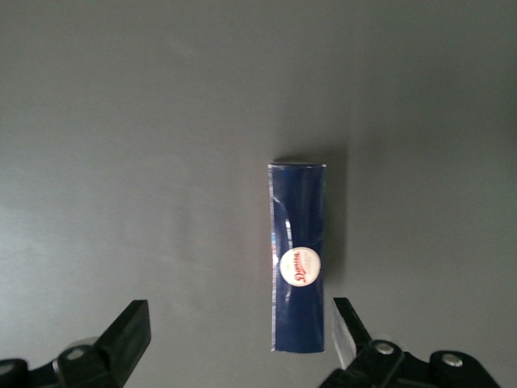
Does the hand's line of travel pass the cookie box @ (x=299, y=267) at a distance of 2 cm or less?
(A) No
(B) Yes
(A) No
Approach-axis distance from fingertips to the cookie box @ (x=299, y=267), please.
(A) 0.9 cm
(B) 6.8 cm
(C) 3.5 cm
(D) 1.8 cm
(B) 6.8 cm
